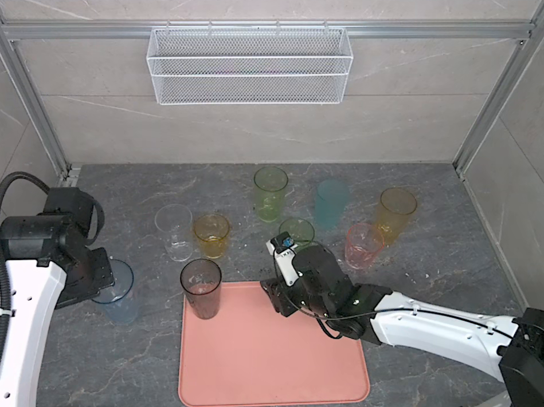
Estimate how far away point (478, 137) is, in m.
1.181
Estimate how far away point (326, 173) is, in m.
1.226
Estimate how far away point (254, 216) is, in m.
1.118
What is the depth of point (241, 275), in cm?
100.3
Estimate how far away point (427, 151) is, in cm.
124.9
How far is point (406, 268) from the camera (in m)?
1.017
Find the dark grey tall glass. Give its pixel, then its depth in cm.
(197, 275), 84.1 cm
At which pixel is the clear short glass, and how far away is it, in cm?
(173, 221), 110.7 cm
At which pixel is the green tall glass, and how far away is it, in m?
(270, 187), 1.000 m
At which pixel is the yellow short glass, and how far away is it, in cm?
(212, 234), 107.9 cm
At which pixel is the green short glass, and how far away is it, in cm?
(301, 231), 100.8 cm
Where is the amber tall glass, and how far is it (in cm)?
(394, 211), 95.2 cm
